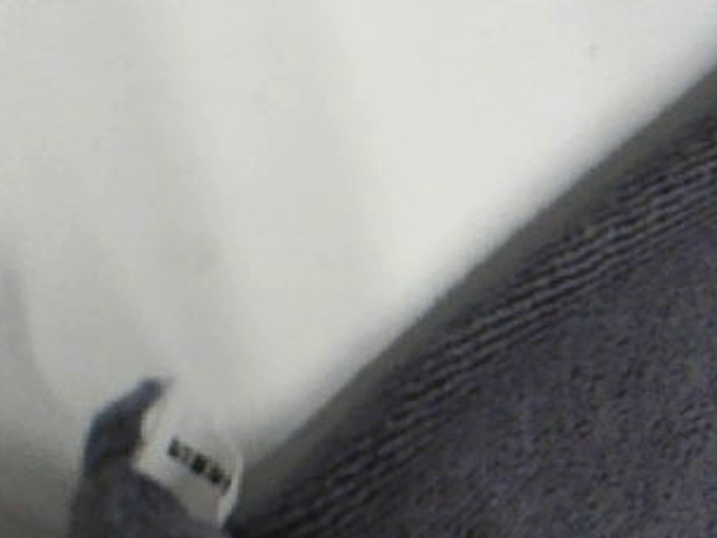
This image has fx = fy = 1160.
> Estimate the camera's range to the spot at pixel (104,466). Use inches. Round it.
5
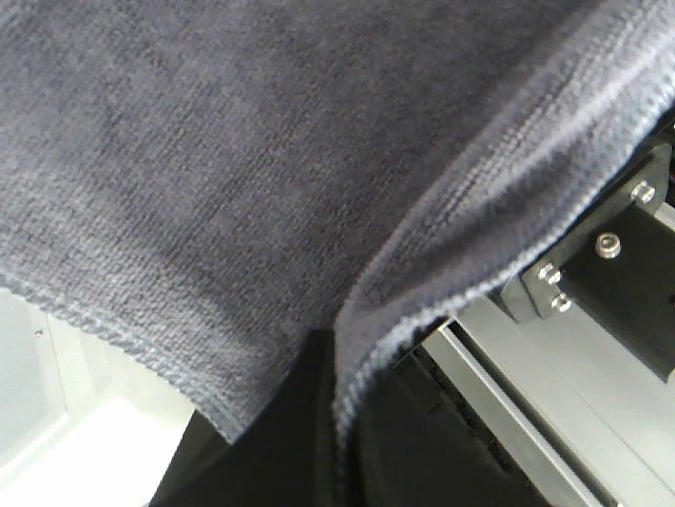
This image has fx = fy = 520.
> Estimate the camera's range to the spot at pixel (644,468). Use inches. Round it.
11
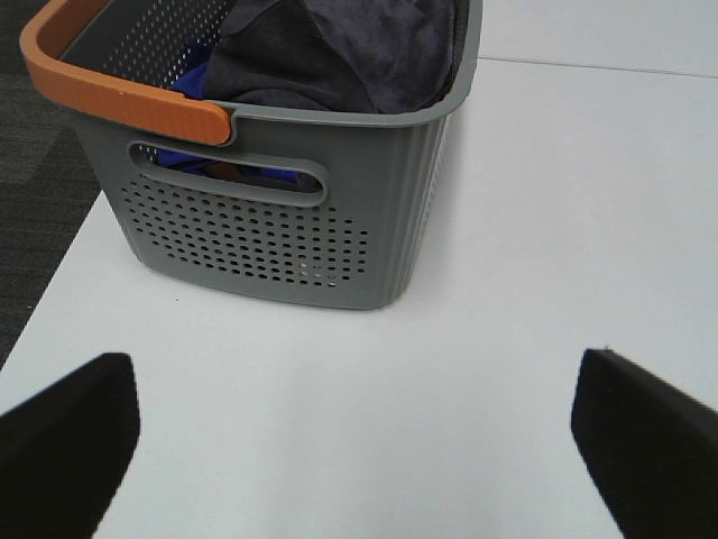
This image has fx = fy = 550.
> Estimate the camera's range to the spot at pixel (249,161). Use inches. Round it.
12
